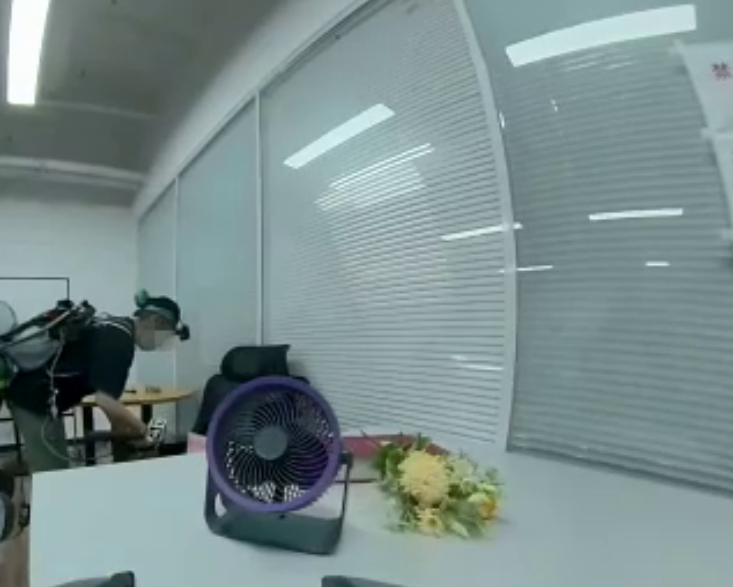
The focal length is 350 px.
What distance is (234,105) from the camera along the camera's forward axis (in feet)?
6.648

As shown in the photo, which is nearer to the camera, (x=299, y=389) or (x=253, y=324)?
(x=299, y=389)

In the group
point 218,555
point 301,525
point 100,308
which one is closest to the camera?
point 218,555

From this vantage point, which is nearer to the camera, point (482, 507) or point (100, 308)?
point (482, 507)

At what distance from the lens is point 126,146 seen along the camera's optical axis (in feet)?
10.534

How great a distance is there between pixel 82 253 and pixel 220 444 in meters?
3.644

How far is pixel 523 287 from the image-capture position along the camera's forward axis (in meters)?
0.983

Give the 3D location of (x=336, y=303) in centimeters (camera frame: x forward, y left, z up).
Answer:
(137.6, 11.0, -3.7)

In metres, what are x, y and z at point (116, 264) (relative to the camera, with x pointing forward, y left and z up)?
(3.057, 2.452, 0.454)

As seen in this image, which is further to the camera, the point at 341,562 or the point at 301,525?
the point at 301,525

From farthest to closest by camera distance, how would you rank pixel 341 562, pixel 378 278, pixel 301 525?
1. pixel 378 278
2. pixel 301 525
3. pixel 341 562

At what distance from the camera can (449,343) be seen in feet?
3.538

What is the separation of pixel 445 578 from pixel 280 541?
185 millimetres

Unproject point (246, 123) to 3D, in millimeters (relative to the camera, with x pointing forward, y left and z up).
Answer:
(1960, 604, 999)

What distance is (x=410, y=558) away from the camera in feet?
1.105

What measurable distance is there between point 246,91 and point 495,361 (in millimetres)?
1937

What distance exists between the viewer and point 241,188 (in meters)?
1.911

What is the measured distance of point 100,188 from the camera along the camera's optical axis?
311.3cm

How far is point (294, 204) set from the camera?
1608 mm

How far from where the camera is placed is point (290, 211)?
1625 millimetres

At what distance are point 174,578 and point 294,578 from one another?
12.2 centimetres

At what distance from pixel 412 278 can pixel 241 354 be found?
796mm

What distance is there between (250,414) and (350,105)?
140.8 centimetres
